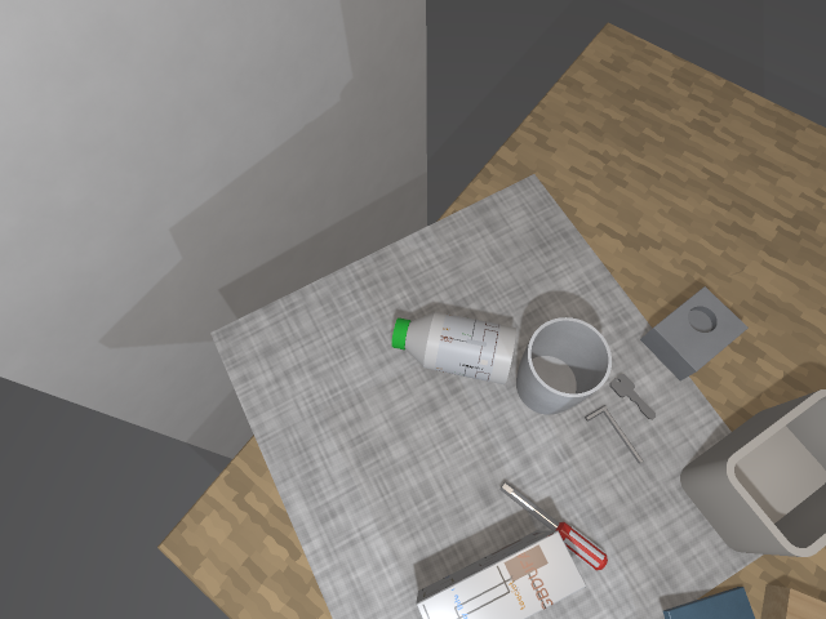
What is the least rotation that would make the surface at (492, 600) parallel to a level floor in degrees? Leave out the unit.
0

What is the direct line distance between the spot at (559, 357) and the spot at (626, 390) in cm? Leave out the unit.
7.1

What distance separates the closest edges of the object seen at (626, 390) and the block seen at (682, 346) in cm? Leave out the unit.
3.9

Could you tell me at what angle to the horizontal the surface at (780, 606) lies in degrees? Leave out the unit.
90

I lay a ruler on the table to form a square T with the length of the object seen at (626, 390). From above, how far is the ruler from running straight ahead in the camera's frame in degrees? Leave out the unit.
52

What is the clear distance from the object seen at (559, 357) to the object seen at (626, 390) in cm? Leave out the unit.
3.2

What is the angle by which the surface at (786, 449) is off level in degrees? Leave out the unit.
0

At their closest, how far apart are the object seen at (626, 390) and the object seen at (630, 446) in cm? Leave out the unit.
1.8

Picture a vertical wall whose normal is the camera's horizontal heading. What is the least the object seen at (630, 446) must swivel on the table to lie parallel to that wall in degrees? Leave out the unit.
61

